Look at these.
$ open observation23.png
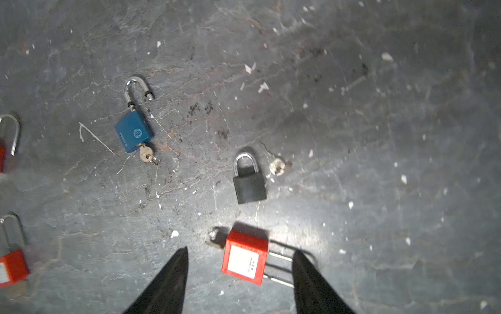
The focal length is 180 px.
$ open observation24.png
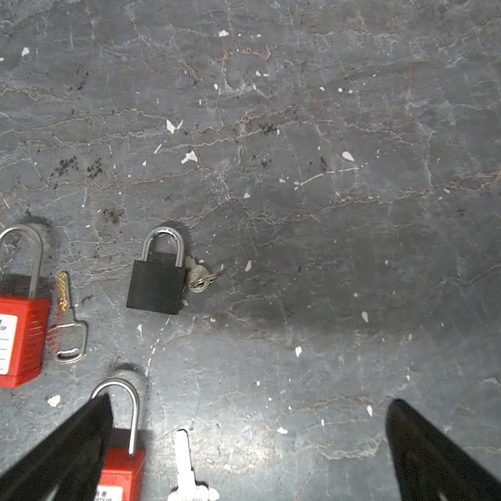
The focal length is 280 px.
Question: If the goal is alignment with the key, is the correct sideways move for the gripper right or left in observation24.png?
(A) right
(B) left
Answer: B

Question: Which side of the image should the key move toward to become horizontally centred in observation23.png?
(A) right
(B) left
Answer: A

